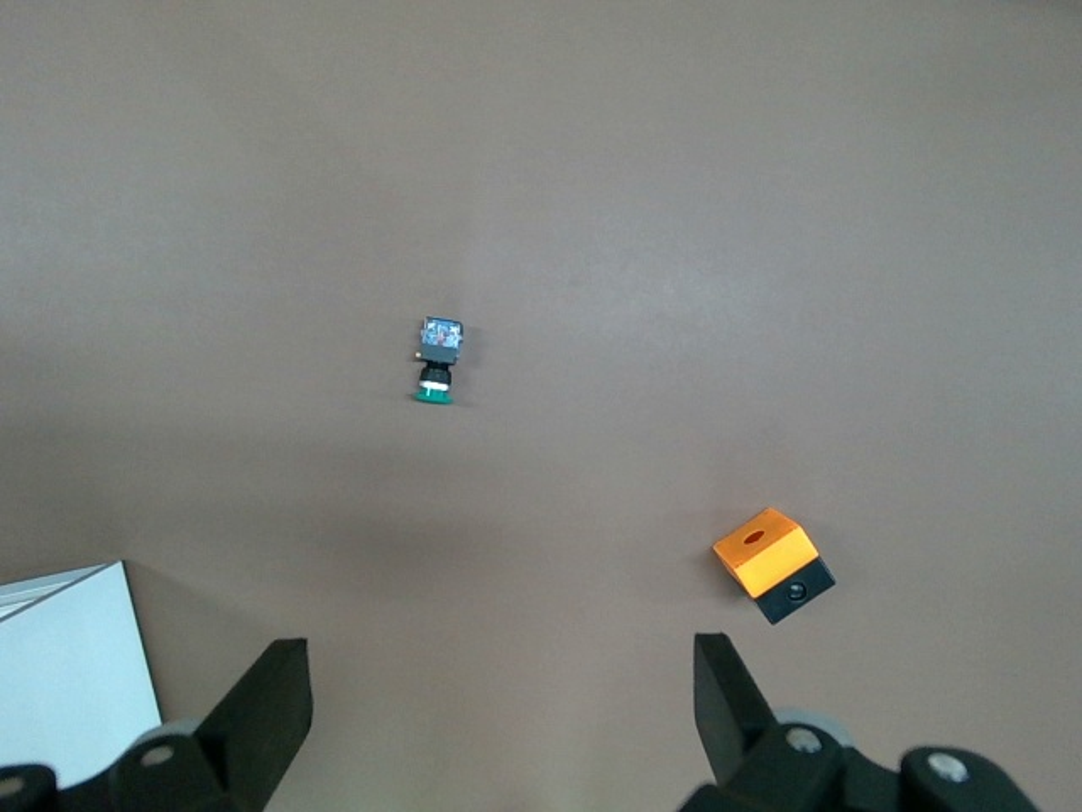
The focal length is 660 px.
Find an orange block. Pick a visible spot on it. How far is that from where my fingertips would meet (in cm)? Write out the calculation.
Where the fingertips would meet: at (502, 647), depth ≈ 16.4 cm
Orange block: at (768, 548), depth ≈ 58.8 cm
Forward = object depth - fingertip depth = 58.8 - 16.4 = 42.4 cm
Right of the fingertips ≈ 21.2 cm
Down from the fingertips ≈ 6.7 cm
Distance = √(forward² + right² + down²) = √(42.4² + 21.2² + 6.7²) = 47.9 cm
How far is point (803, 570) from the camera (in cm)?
58.7
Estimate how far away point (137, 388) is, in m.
0.629
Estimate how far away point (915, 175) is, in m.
0.627
